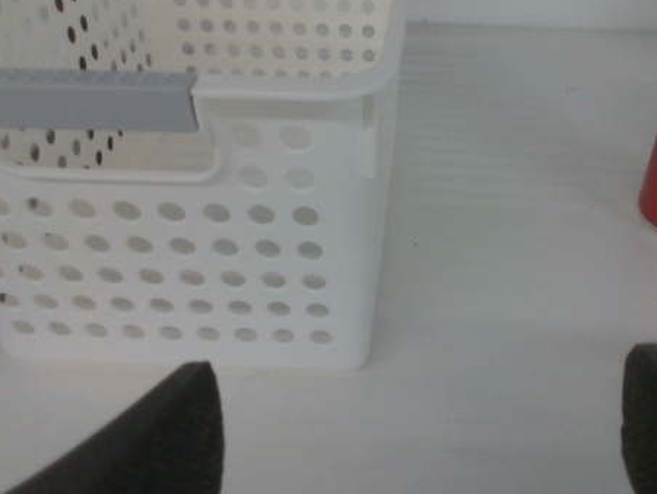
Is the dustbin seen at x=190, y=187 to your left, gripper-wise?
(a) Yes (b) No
a
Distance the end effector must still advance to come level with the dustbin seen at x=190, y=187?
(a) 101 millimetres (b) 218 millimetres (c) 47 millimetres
a
